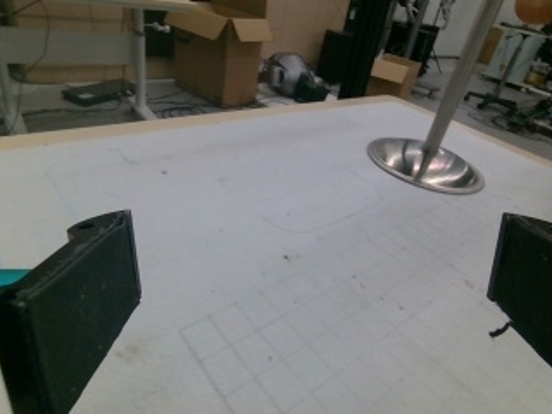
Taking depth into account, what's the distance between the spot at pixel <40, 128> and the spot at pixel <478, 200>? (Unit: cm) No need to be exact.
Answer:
192 cm
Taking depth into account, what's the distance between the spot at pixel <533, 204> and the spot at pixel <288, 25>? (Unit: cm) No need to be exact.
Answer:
292 cm
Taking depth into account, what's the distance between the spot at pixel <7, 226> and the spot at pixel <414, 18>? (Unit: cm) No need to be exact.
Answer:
373 cm
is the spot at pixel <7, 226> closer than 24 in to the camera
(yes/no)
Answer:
yes
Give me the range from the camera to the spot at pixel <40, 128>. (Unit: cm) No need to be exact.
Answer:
175 cm
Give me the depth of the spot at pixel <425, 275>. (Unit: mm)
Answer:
295 mm
